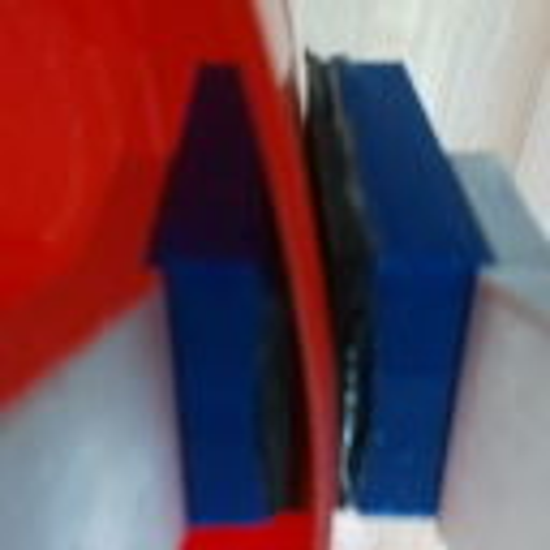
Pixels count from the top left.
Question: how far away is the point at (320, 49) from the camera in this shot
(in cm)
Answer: 37.8

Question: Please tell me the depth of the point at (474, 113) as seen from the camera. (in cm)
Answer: 39.7

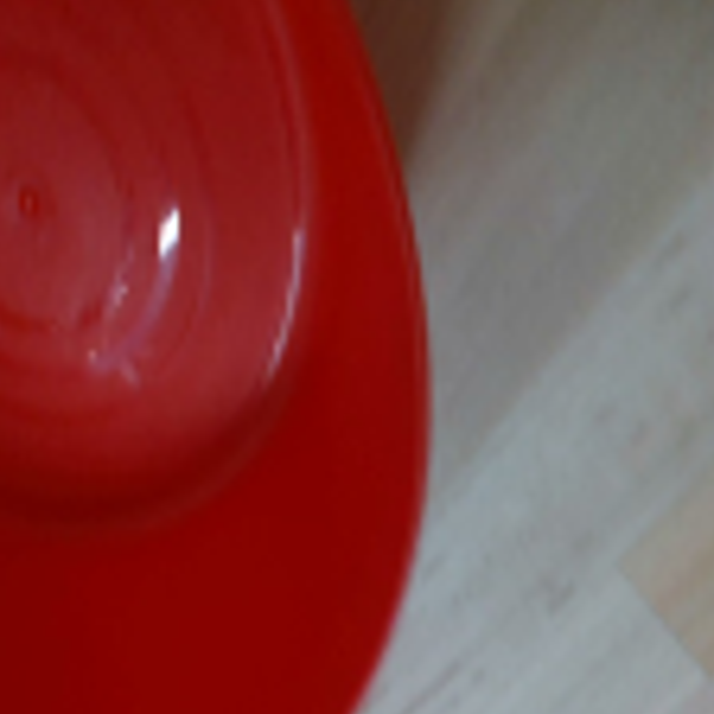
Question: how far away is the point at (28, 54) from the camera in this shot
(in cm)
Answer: 12.2

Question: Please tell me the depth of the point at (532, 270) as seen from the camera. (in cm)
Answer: 13.4

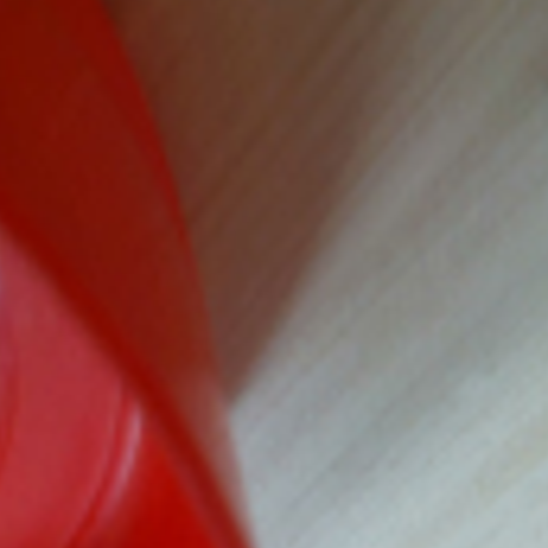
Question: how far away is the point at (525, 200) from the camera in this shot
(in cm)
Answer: 9.1

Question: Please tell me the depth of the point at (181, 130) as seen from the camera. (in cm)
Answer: 8.6

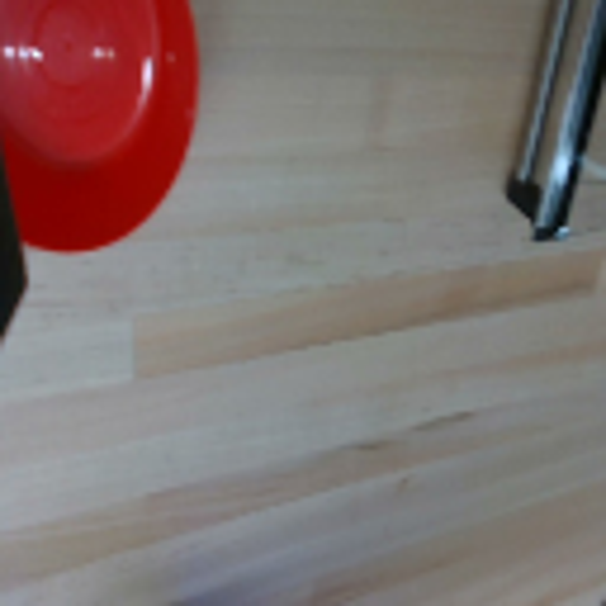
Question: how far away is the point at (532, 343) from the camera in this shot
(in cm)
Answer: 52.4

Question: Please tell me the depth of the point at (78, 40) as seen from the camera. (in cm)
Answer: 30.1

